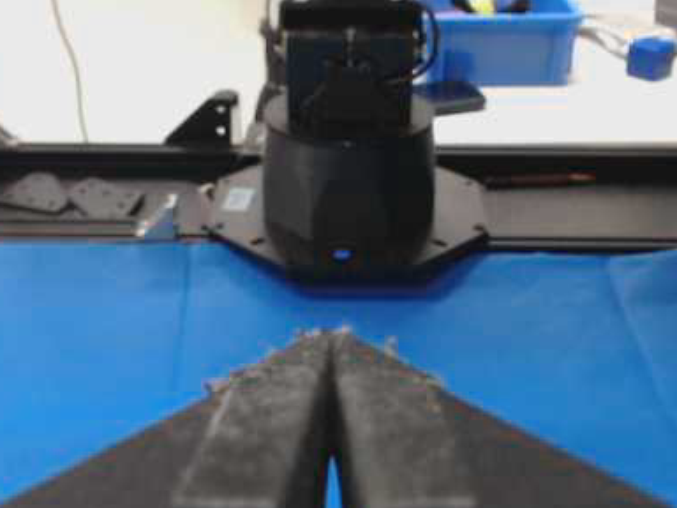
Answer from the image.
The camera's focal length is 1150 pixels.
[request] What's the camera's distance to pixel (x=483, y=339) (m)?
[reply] about 0.732 metres
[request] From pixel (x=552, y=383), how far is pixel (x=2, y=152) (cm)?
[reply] about 51.9 centimetres
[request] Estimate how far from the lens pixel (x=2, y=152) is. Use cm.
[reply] about 96.1 centimetres
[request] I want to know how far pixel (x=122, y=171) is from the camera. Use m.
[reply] about 0.967 metres
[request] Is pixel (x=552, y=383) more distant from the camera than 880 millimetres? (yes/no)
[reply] no
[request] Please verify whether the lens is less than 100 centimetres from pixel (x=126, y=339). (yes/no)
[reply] yes
